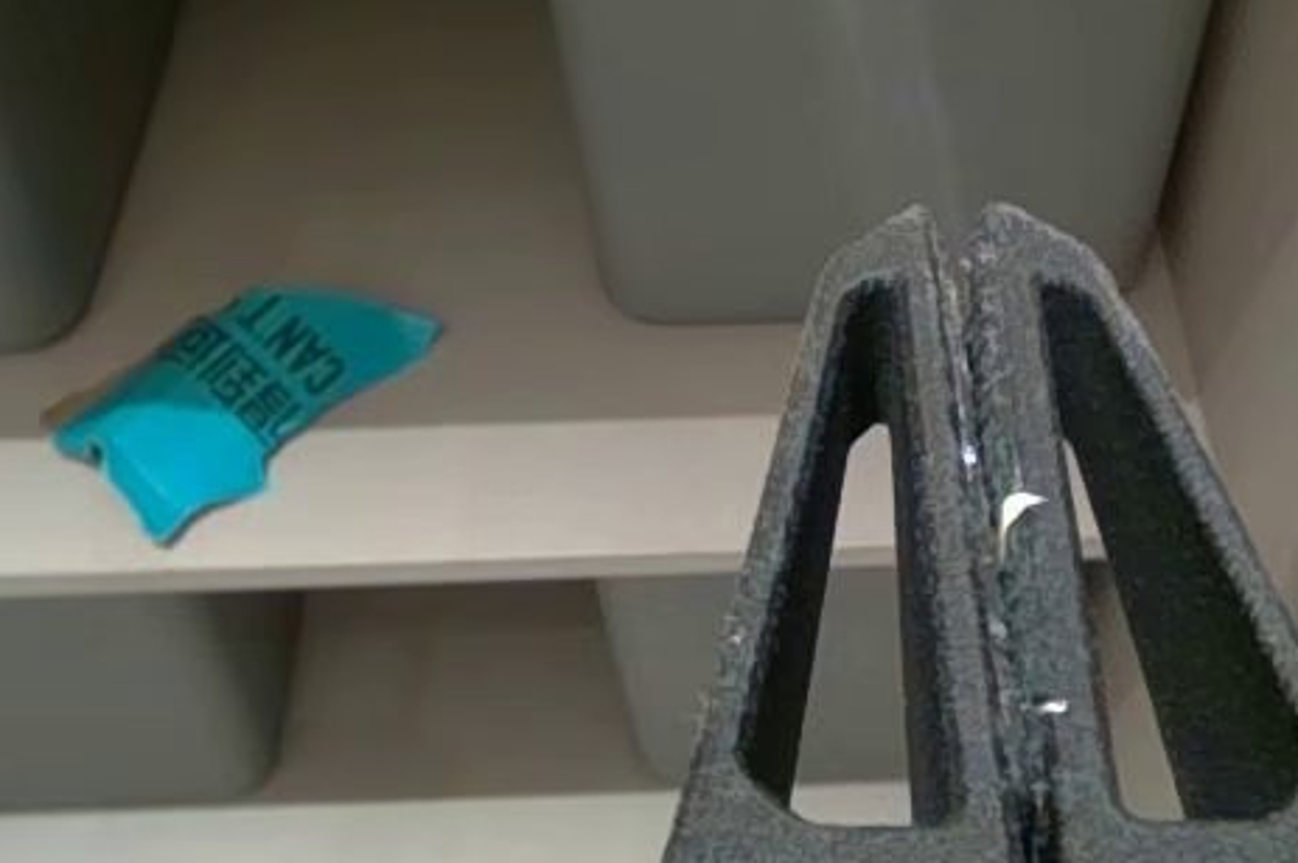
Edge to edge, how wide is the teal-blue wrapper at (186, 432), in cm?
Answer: 6.4 centimeters wide.
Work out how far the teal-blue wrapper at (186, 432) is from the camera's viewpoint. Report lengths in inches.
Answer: About 27.9 inches.
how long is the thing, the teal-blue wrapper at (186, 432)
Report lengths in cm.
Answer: Somewhere around 12.3 centimeters.
